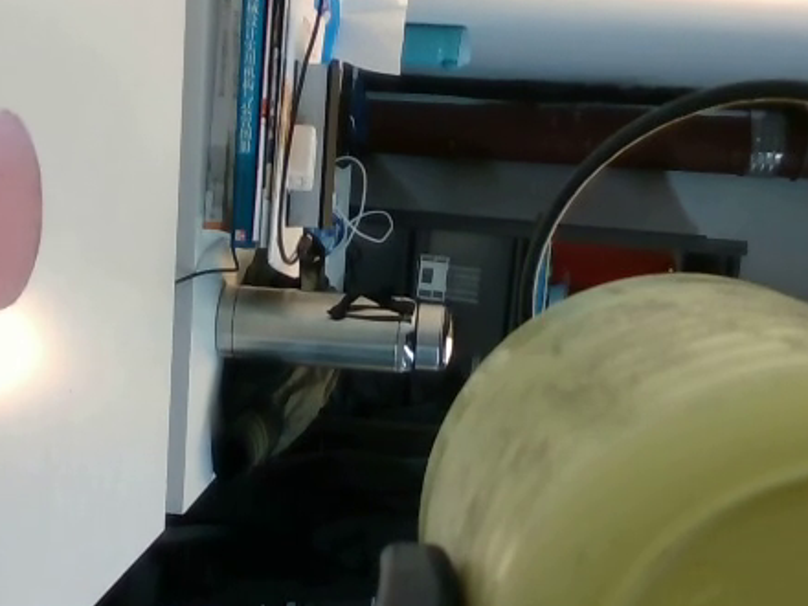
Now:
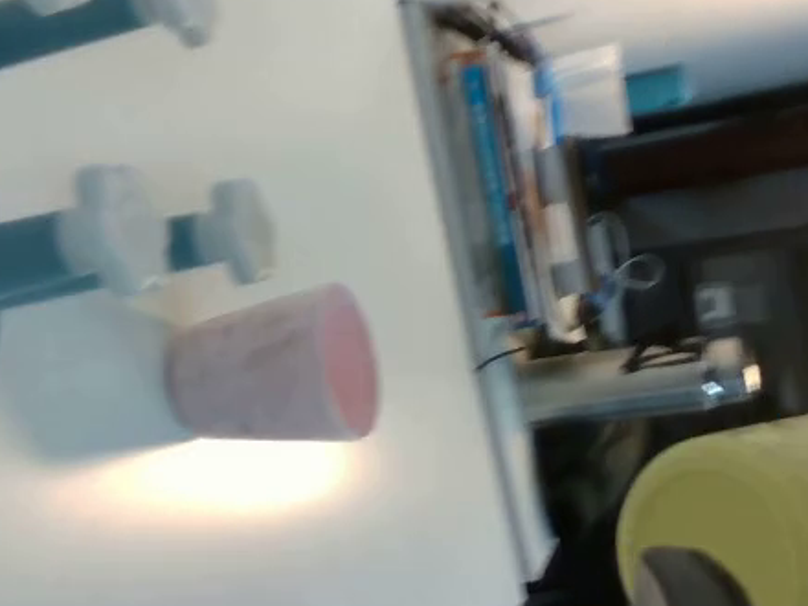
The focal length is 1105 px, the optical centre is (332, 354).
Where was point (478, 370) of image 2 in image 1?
[180, 282]
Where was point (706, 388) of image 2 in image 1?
[402, 350]
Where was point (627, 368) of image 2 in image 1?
[333, 313]
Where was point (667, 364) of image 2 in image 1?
[372, 318]
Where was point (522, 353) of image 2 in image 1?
[233, 275]
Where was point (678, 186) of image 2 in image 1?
[429, 152]
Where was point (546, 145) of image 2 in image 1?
[313, 61]
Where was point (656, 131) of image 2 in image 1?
[424, 93]
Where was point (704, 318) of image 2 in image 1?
[419, 288]
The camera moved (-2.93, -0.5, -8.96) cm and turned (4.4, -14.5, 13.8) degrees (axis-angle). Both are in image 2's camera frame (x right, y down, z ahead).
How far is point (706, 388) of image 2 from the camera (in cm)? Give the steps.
In image 1: (402, 350)
Lens distortion: small
With the camera's turn undone = (402, 350) rotated by (-4.4, 14.5, -13.8) degrees = (699, 384)
Parallax in x = 699 - 706 = -7 px, too small to triangulate
Estimated depth ≈ 124.7 cm
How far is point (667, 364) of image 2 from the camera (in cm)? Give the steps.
In image 1: (372, 318)
Lens distortion: small
With the camera's turn undone = (372, 318) rotated by (-4.4, 14.5, -13.8) degrees = (658, 359)
Parallax in x = 658 - 667 = -9 px, too small to triangulate
Estimated depth ≈ 127.4 cm
